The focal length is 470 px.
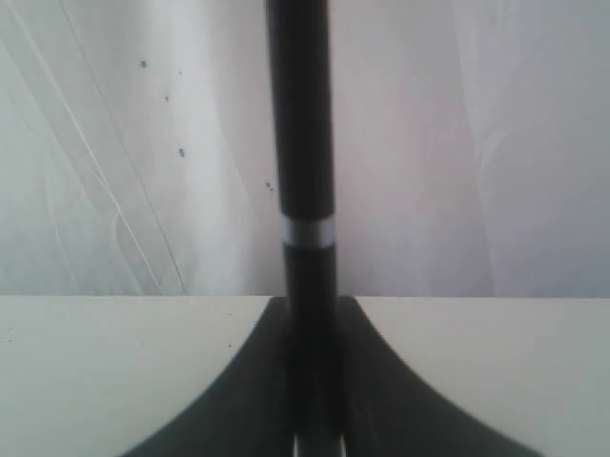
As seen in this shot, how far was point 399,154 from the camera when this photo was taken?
1.545 ft

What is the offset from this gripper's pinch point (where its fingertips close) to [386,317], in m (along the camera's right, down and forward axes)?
(0.074, 0.066, 0.311)

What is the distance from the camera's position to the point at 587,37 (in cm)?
37.1

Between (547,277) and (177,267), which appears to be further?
(177,267)

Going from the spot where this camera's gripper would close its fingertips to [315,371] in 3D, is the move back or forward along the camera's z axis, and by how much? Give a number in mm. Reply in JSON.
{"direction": "back", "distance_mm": 26}

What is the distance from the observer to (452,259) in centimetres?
51.1

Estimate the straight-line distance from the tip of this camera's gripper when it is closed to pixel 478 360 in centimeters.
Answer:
28.9

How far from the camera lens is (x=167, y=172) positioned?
58.6 cm

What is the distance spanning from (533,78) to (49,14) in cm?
51.0

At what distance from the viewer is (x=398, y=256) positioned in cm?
53.2

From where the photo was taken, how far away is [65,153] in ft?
2.077

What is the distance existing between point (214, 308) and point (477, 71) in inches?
13.88

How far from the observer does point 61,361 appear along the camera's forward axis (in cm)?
49.7

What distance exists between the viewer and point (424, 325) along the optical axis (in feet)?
1.346

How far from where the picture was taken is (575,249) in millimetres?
463

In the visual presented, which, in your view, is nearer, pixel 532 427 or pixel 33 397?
pixel 532 427

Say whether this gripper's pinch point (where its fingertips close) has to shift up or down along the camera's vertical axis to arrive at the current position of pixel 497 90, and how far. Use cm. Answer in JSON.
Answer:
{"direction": "up", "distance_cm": 13.6}

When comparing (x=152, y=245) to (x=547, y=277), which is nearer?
(x=547, y=277)

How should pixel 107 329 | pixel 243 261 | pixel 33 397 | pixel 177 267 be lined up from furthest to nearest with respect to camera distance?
pixel 177 267 → pixel 243 261 → pixel 107 329 → pixel 33 397

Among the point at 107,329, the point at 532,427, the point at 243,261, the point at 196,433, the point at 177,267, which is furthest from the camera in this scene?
the point at 177,267

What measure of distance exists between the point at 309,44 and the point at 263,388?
0.057 metres

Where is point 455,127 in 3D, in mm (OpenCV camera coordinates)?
(141, -76, 439)

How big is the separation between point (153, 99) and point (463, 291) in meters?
0.413

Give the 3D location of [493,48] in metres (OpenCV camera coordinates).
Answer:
(0.158, -0.134, 0.396)

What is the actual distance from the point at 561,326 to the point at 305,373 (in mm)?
349

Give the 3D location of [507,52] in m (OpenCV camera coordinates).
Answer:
(0.169, -0.130, 0.394)

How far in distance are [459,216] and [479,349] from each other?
6.07 inches
